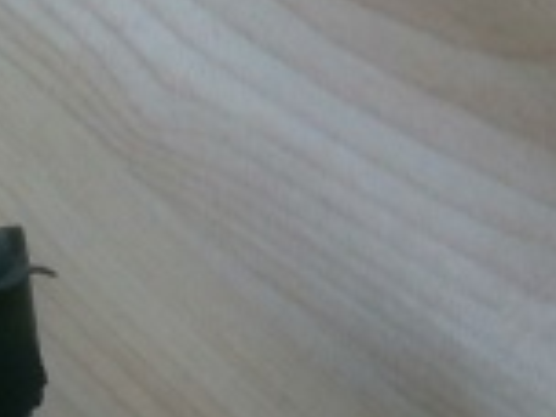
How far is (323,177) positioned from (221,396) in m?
0.048

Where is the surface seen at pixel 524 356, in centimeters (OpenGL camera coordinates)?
(5.0, -3.0, -15.6)

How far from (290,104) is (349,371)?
5.6cm

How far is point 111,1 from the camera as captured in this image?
171 millimetres

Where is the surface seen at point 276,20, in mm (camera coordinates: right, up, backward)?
(0, 40, -170)

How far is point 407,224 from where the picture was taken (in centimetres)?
16.1

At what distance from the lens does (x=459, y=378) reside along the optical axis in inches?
6.10

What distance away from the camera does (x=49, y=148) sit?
0.537 ft

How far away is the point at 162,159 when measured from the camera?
0.163 meters

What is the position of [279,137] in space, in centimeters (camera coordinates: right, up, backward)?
(0.1, 1.5, -16.5)

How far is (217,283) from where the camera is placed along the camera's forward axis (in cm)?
15.8

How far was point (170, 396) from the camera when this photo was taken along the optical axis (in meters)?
0.153

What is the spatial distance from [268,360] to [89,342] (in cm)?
3.5

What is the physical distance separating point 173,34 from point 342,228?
0.054 meters

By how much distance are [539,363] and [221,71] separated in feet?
0.290

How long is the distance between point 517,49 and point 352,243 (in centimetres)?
5.7

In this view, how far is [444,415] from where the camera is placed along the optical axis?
153 millimetres

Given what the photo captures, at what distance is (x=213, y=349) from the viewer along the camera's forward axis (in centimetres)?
15.5
